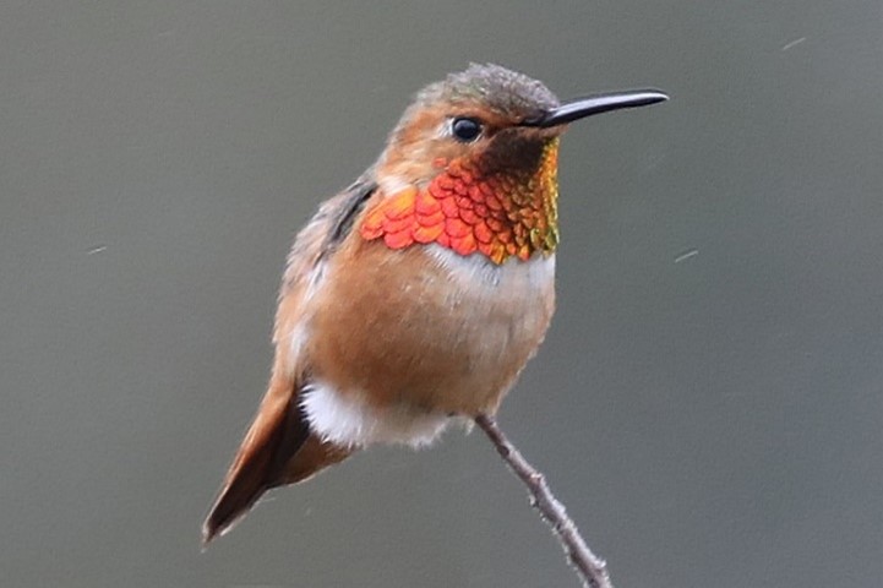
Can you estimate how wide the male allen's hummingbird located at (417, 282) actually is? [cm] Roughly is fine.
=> 3 centimeters
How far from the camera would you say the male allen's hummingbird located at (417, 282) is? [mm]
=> 257 millimeters
